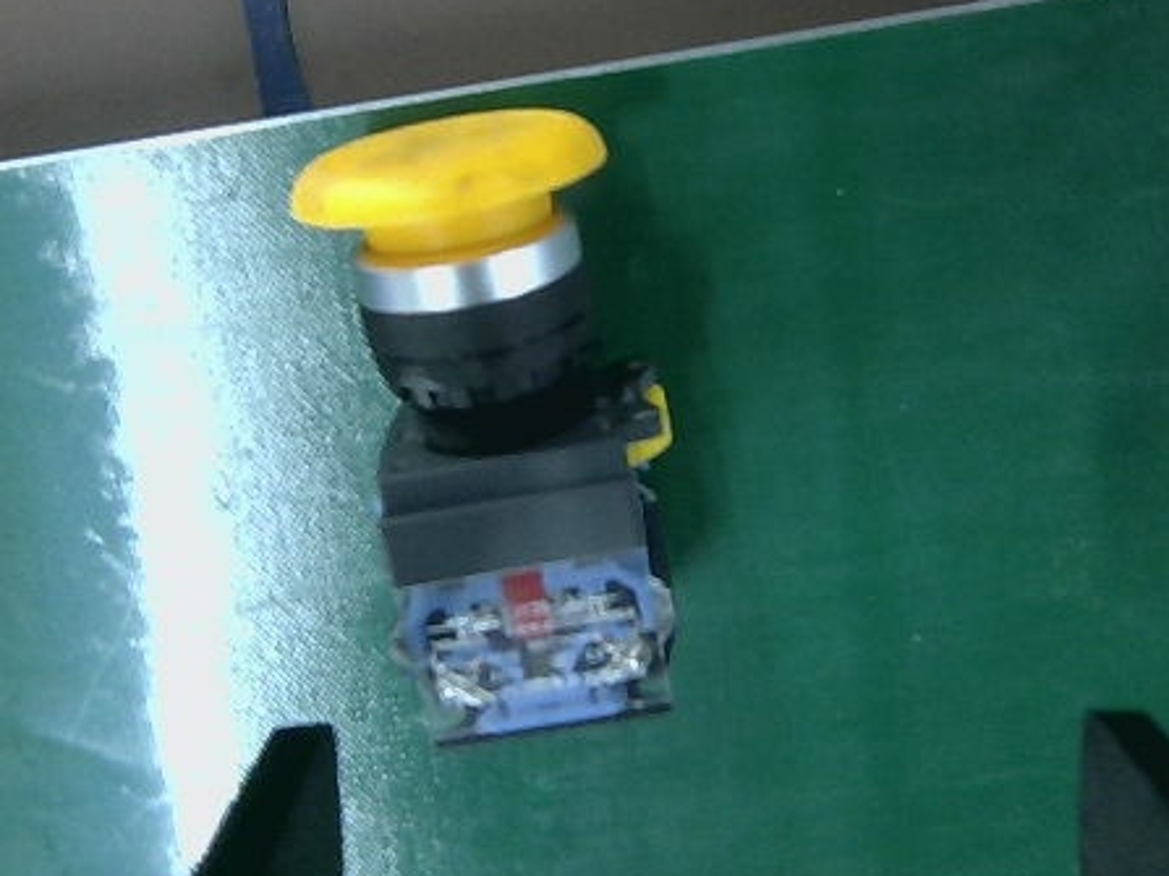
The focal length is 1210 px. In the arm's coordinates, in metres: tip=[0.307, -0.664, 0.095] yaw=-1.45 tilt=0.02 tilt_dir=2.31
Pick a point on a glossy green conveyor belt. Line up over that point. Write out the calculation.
Glossy green conveyor belt: pixel (1034, 309)
Going straight down, the gripper lands at: (694, 675)
Error right in the picture ≈ 0.050 m
Error up in the picture ≈ 0.055 m
Picture right, in the arm's axes = (cos(yaw), sin(yaw)) = (cos(-1.45), sin(-1.45)) = (0.121, -0.993)
Picture up, in the arm's axes = (-sin(yaw), cos(yaw)) = (0.993, 0.121)
Move = error right × picture right + error up × picture up = 0.050 × (0.121, -0.993) + 0.055 × (0.993, 0.121) = (0.061, -0.043) m
Goal = tip + move = (0.307, -0.664) + (0.061, -0.043) = (0.368, -0.707) m
Length of the move = √(0.061² + (-0.043)²) = 0.075 m
Already lined up (within 0.02 m)? 0.075 ≥ 0.02, so no
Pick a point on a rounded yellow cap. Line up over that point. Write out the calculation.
Rounded yellow cap: pixel (453, 186)
Going straight down, the gripper lands at: (694, 675)
Error right in the picture ≈ -0.029 m
Error up in the picture ≈ 0.074 m
Picture right, in the arm's axes = (cos(yaw), sin(yaw)) = (cos(-1.45), sin(-1.45)) = (0.121, -0.993)
Picture up, in the arm's axes = (-sin(yaw), cos(yaw)) = (0.993, 0.121)
Move = error right × picture right + error up × picture up = -0.029 × (0.121, -0.993) + 0.074 × (0.993, 0.121) = (0.070, 0.038) m
Goal = tip + move = (0.307, -0.664) + (0.070, 0.038) = (0.377, -0.626) m
Length of the move = √(0.070² + 0.038²) = 0.080 m
Already lined up (within 0.02 m)? 0.080 ≥ 0.02, so no
